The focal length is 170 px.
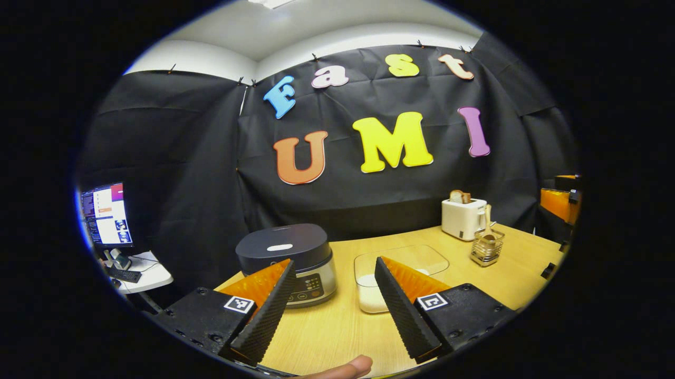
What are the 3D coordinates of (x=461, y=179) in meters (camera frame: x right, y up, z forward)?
(0.549, 0.059, 0.581)

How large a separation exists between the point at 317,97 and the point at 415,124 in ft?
1.80

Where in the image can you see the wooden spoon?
[488,226]

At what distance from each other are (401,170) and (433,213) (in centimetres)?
26.9

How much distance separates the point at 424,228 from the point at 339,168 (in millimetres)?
519

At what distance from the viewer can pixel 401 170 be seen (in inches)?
26.66

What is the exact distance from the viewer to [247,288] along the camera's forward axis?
0.269 feet

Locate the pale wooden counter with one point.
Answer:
(337,331)

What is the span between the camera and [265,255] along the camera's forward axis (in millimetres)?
252

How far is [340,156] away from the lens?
76.4 centimetres

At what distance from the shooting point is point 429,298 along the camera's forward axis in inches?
2.43

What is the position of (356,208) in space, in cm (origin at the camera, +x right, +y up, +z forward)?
(9.2, -8.7, 73.9)

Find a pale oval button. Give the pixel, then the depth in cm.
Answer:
(279,247), 28.8 cm

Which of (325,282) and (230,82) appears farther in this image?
(230,82)

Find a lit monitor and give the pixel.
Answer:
[105, 215]

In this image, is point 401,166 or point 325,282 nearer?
point 325,282

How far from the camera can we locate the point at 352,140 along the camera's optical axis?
0.74m

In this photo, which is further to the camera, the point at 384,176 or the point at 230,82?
the point at 230,82

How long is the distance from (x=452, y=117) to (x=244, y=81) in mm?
1413

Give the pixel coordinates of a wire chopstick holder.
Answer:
[487,248]

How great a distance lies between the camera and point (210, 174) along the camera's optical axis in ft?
2.44

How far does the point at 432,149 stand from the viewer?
61.3cm

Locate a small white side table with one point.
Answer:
(141, 266)
